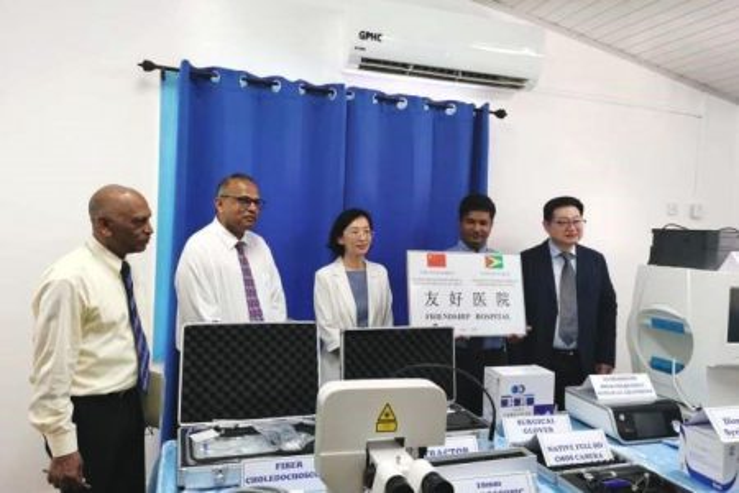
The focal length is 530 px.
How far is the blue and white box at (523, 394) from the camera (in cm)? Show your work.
Opposite edges: (483, 397), (554, 397)
Actual size ≈ 22.9 cm
Size in the image = 554 - 483 = 71 px
Distance from the camera = focal length × actual size / size in the image = 530 × 22.9 / 71 = 170.9 cm
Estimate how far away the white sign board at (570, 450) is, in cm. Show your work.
Opposite edges: (541, 451), (610, 445)
Actual size ≈ 18.8 cm
Size in the image = √((610 - 541)² + (451 - 445)²) = 69 px
Distance from the camera = focal length × actual size / size in the image = 530 × 18.8 / 69 = 144.4 cm
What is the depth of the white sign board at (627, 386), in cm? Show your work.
Opposite edges: (593, 389), (653, 386)
Actual size ≈ 20.3 cm
Size in the image = √((653 - 593)² + (389 - 386)²) = 60 px
Distance from the camera = focal length × actual size / size in the image = 530 × 20.3 / 60 = 179.3 cm
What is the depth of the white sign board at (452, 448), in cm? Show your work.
Opposite edges: (427, 450), (478, 443)
Actual size ≈ 13.6 cm
Size in the image = √((478 - 427)² + (450 - 443)²) = 51 px
Distance from the camera = focal length × actual size / size in the image = 530 × 13.6 / 51 = 141.3 cm
